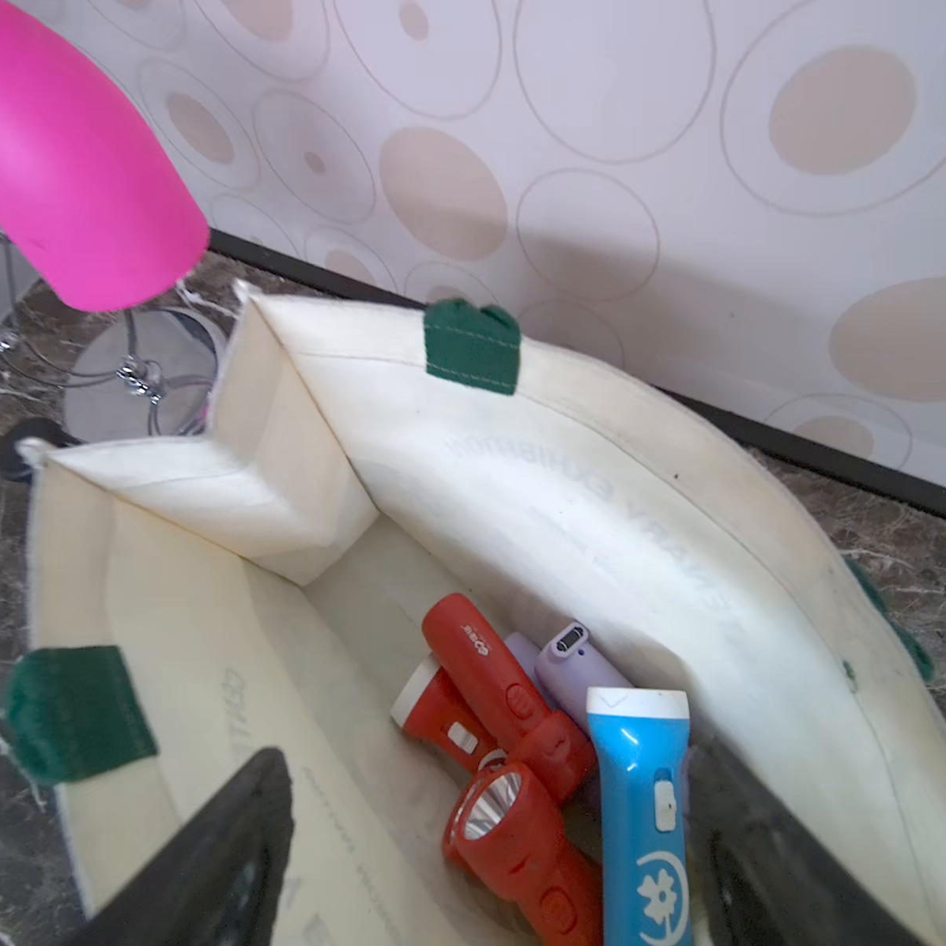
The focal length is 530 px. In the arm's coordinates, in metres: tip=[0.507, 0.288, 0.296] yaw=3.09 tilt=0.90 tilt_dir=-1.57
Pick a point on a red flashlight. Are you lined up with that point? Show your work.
Red flashlight: at (535, 733)
Spot straight below the gripper: (517, 747)
Error right in the image ≈ 0.010 m
Error up in the image ≈ 0.006 m
Image right, in the arm's axes = (cos(yaw), sin(yaw)) = (cos(3.09), sin(3.09)) = (-0.999, 0.052)
Image up, in the arm's axes = (-sin(yaw), cos(yaw)) = (-0.052, -0.999)
Move = error right * image right + error up * image up = 0.010 * (-0.999, 0.052) + 0.006 * (-0.052, -0.999) = (-0.010, -0.005) m
New position = tip + move = (0.507, 0.288) + (-0.010, -0.005) = (0.497, 0.283) m
Distance to move = sqrt((-0.010)^2 + (-0.005)^2) = 0.011 m
Lined up (within 0.02 m)? 0.011 < 0.02, so yes
